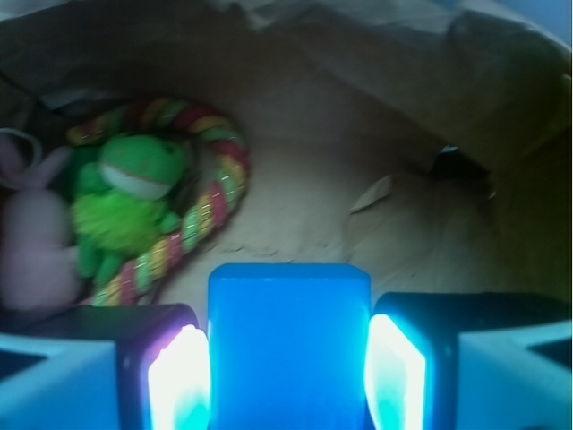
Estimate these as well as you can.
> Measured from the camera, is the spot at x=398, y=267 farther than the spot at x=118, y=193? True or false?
true
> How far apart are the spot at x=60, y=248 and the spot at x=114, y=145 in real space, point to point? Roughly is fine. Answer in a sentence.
It's about 6 cm.
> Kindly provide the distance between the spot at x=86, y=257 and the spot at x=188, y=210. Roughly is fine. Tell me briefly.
About 6 cm apart.
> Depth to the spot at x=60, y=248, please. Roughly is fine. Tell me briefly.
About 15 cm.
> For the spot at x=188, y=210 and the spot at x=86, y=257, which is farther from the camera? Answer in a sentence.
I think the spot at x=188, y=210.
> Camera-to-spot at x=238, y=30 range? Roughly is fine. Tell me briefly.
13 cm, roughly.
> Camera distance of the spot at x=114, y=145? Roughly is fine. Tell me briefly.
Somewhere near 14 cm.
